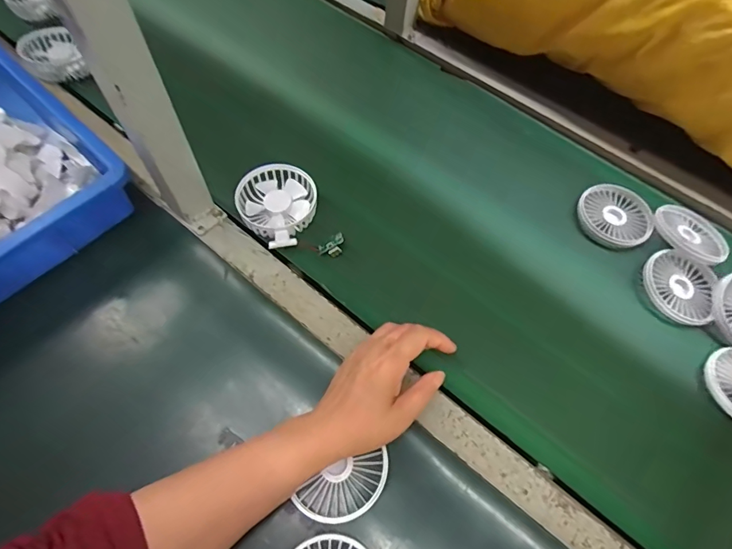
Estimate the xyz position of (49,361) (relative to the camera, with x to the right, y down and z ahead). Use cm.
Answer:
(-32.6, 9.0, 44.5)

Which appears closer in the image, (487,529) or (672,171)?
(487,529)

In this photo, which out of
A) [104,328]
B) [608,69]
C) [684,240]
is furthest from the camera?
[608,69]

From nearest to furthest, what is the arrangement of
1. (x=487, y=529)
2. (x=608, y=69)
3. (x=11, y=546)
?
(x=11, y=546) → (x=487, y=529) → (x=608, y=69)

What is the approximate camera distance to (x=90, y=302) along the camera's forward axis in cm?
47.5

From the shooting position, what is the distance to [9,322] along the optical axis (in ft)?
1.459

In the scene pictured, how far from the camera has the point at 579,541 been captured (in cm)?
35.7

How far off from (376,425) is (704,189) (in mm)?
530

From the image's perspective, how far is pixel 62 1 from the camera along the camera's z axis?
0.276m

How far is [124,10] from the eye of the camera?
11.44 inches

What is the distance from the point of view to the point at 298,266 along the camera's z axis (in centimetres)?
50.7

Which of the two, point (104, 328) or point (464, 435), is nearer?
point (464, 435)

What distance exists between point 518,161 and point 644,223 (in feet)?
0.558

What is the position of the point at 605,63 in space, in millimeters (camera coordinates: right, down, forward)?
(312, -274, 561)

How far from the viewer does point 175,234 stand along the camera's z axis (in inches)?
19.00

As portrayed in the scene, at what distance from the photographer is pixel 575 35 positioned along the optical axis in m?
0.547

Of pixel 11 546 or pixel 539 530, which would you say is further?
pixel 539 530

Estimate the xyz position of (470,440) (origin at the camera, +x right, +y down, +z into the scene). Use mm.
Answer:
(95, 150, 391)

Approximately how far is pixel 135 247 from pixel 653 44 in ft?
2.127

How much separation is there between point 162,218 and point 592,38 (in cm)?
56.6

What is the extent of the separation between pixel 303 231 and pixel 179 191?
0.450 ft

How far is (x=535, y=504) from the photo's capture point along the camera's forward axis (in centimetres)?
37.0

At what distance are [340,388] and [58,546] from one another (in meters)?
0.220
